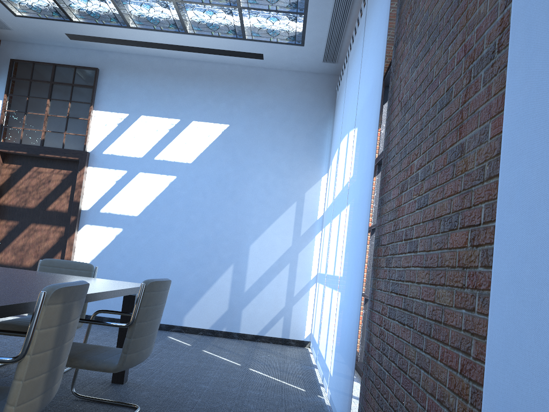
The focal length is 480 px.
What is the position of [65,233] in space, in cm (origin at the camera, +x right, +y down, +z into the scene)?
(-307, 13, 698)

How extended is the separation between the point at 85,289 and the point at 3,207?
5806mm

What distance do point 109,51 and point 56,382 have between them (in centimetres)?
623

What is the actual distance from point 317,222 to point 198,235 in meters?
1.73

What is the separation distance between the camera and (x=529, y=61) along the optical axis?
1.09m

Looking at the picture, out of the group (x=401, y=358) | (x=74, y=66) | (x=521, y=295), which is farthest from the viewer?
(x=74, y=66)

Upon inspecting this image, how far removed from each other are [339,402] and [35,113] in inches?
242

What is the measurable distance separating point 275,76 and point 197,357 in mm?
4192

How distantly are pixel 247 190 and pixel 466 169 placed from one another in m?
5.42

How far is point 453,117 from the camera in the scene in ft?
5.96

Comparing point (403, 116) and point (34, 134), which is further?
point (34, 134)

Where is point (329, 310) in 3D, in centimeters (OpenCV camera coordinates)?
(54, 84, 464)

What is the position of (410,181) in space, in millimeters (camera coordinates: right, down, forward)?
(678, -215, 2360)

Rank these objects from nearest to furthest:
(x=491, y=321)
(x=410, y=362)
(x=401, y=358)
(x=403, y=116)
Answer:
(x=491, y=321)
(x=410, y=362)
(x=401, y=358)
(x=403, y=116)

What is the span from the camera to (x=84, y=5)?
19.3 feet

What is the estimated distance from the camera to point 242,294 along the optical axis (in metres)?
6.80

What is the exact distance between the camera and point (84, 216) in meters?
6.93

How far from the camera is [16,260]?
22.8 feet

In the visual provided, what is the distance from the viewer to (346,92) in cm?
547

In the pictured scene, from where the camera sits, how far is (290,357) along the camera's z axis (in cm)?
585

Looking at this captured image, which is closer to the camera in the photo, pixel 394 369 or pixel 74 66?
pixel 394 369

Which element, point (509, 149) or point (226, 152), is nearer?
point (509, 149)

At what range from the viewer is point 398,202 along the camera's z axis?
102 inches
